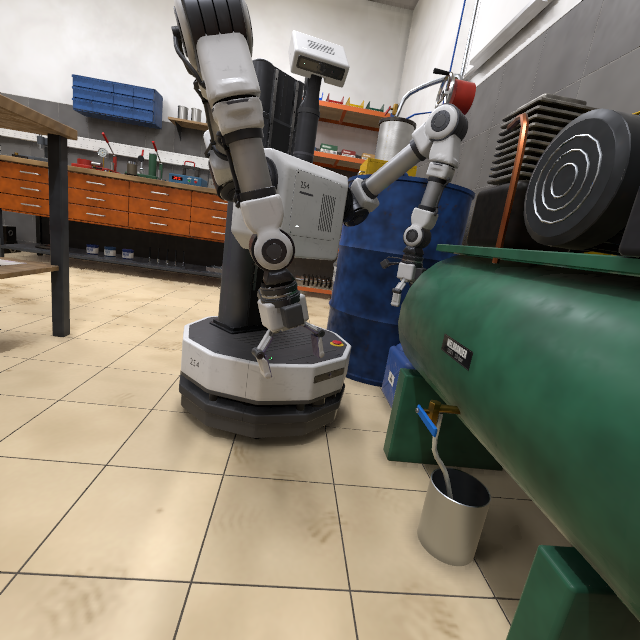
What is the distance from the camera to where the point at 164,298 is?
260.5cm

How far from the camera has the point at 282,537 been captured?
717 mm

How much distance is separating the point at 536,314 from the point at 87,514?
894mm

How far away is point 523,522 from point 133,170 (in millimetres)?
3554

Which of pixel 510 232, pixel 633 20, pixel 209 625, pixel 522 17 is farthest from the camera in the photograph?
pixel 522 17

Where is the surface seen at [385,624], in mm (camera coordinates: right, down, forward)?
(108, 502, 581)

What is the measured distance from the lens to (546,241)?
0.581 m

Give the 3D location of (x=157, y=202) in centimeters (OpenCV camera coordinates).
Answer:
(-144.3, -104.3, 313.1)

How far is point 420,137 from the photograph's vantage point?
3.345 feet

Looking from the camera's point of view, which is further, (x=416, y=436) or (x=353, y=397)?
(x=353, y=397)

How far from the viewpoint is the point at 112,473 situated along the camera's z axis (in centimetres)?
82.0

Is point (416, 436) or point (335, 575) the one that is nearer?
point (335, 575)

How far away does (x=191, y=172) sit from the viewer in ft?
12.060

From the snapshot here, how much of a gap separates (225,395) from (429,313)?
1.898ft

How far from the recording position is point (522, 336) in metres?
0.513

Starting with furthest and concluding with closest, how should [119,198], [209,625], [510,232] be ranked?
1. [119,198]
2. [510,232]
3. [209,625]

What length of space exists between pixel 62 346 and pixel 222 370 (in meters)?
0.980

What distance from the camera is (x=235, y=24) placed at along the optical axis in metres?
0.466

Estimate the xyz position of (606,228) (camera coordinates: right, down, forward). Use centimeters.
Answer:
(41.0, -13.1, 50.5)

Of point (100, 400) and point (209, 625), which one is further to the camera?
point (100, 400)

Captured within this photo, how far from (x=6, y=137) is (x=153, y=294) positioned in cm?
257.7

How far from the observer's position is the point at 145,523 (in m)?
0.701

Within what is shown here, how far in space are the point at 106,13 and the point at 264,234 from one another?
14.273 ft
